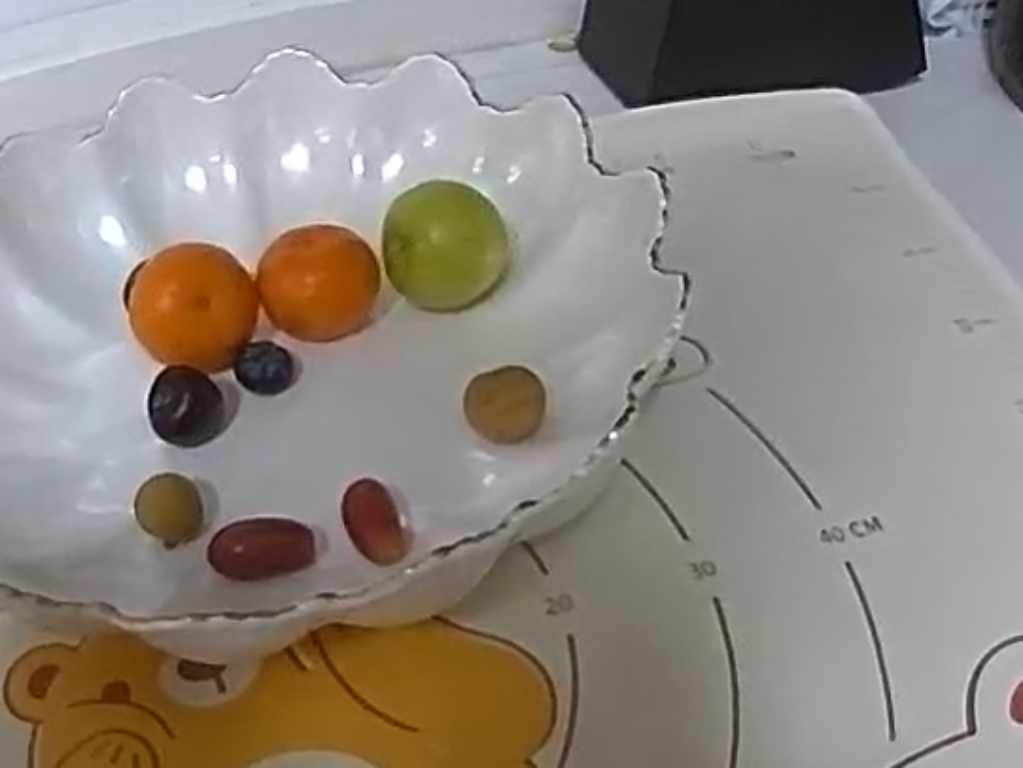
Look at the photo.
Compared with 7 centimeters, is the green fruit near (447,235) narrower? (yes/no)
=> Yes
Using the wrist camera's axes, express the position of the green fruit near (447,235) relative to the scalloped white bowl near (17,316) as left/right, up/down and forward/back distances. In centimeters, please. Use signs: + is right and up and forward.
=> [+16.9, +2.4, -1.1]
